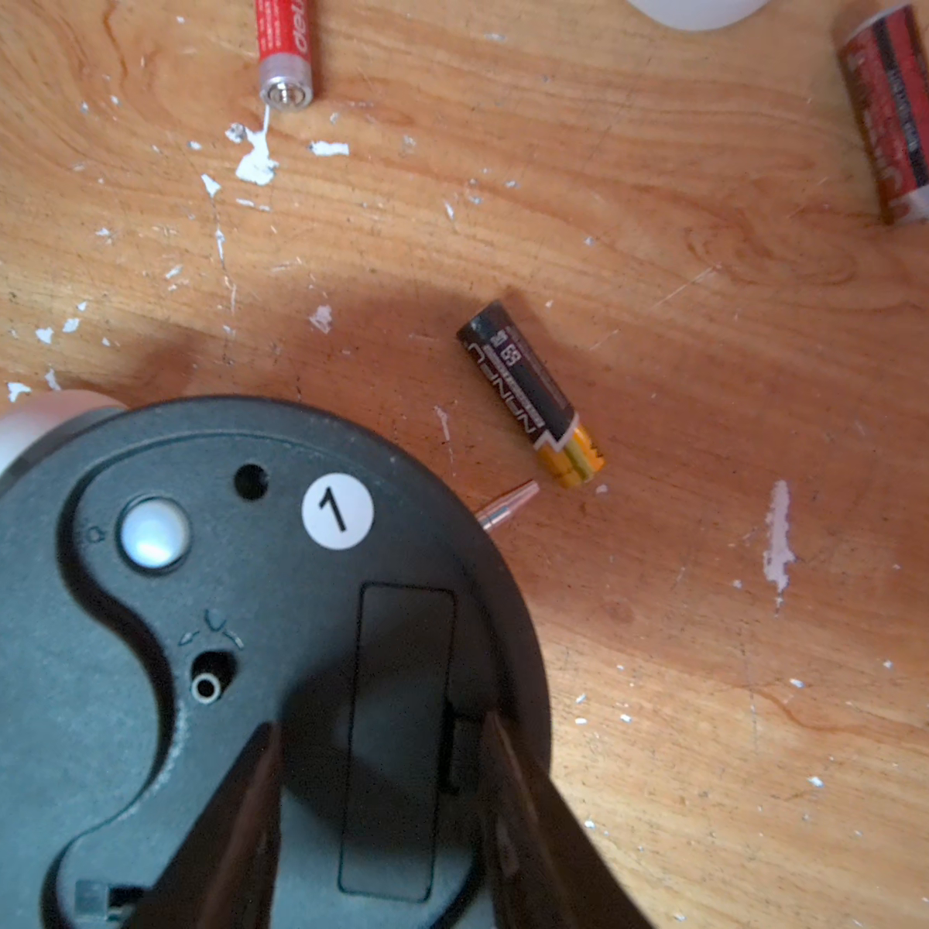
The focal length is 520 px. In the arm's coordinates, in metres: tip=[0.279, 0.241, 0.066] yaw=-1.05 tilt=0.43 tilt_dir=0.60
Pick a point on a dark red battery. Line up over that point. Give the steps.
Dark red battery: at (886, 66)
Going straight down, the gripper lands at: (390, 750)
Offset right in the image ≈ 0.120 m
Offset up in the image ≈ 0.139 m
Image right, in the arm's axes = (cos(yaw), sin(yaw)) = (cos(-1.05), sin(-1.05)) = (0.498, -0.867)
Image up, in the arm's axes = (-sin(yaw), cos(yaw)) = (0.867, 0.498)
Move = offset right · image right + offset up · image up = 0.120 · (0.498, -0.867) + 0.139 · (0.867, 0.498) = (0.180, -0.035) m
New position = tip + move = (0.279, 0.241) + (0.180, -0.035) = (0.459, 0.206) m
Length of the move = √(0.180² + (-0.035)²) = 0.183 m
Lined up already (within 0.02 m)? 0.183 ≥ 0.02, so no
